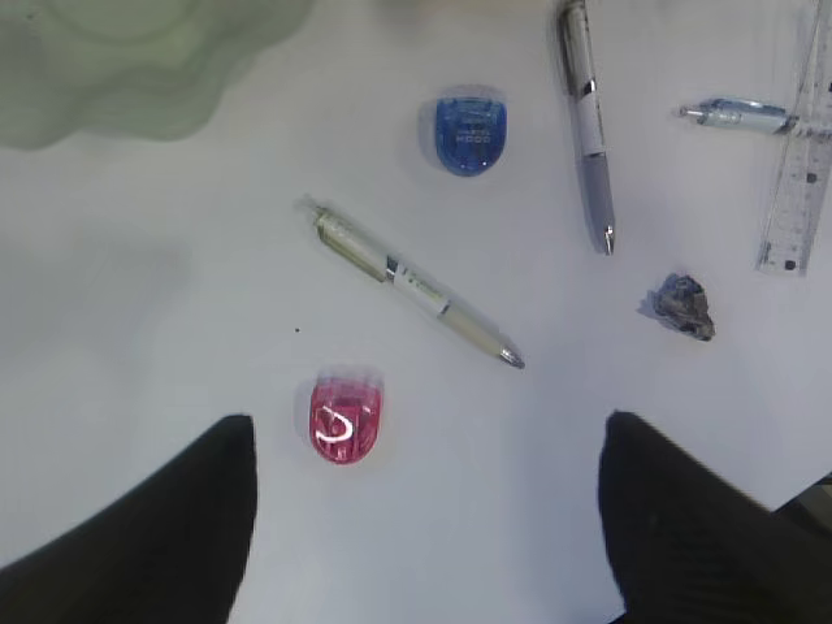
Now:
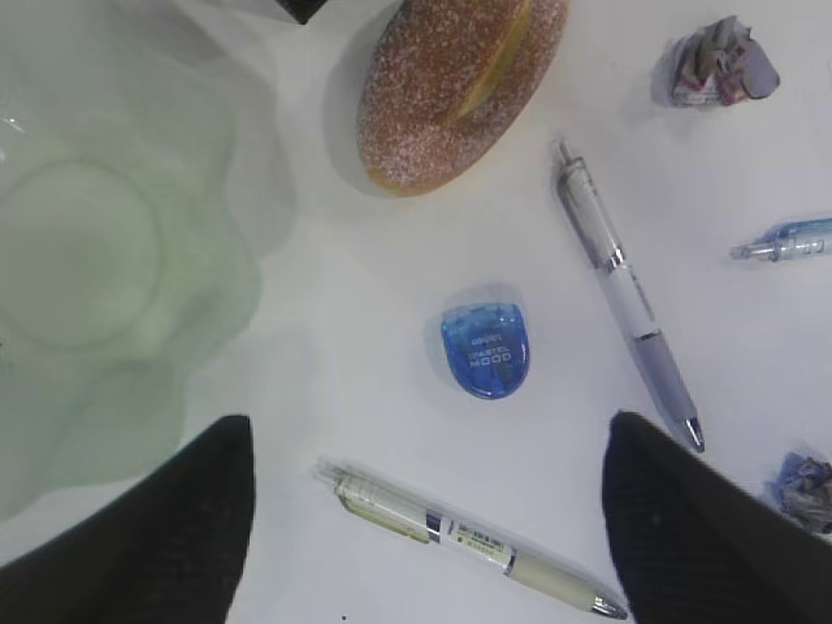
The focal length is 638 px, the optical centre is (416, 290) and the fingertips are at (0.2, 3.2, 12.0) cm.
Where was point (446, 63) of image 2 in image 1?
out of view
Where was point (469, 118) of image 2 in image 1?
out of view
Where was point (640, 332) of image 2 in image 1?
[590, 150]
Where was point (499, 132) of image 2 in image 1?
out of view
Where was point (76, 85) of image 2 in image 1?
out of view
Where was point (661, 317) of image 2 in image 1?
[609, 144]
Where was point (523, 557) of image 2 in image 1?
[455, 307]
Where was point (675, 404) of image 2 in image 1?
[599, 213]
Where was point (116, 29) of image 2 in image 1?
out of view
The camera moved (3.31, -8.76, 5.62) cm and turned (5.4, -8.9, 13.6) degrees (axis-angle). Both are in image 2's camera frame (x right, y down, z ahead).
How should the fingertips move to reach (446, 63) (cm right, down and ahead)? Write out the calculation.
Match in image 1: out of view, so can't triangulate
Depth ≈ 23.7 cm
Right of the camera = (x - centre x) · depth / focal length = (446 - 416) · 23.7 / 638 = 1.1 cm
Down from the camera = (y - centre y) · depth / focal length = (63 - 290) · 23.7 / 638 = -8.4 cm
From the fingertips = (right, down, depth) - fingertips = (1.1, -8.4, 23.7) - (0.2, 3.2, 12.0) = (0.9, -11.6, 11.7) cm
If I closed now, would that point be between the fingertips? no
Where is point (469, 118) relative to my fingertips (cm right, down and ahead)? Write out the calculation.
Match in image 1: out of view, so can't triangulate
Depth ≈ 24.6 cm
Right of the camera = (x - centre x) · depth / focal length = (469 - 416) · 24.6 / 638 = 2.0 cm
Down from the camera = (y - centre y) · depth / focal length = (118 - 290) · 24.6 / 638 = -6.6 cm
From the fingertips = (right, down, depth) - fingertips = (2.0, -6.6, 24.6) - (0.2, 3.2, 12.0) = (1.8, -9.8, 12.6) cm
If I closed now, would that point be between the fingertips? no
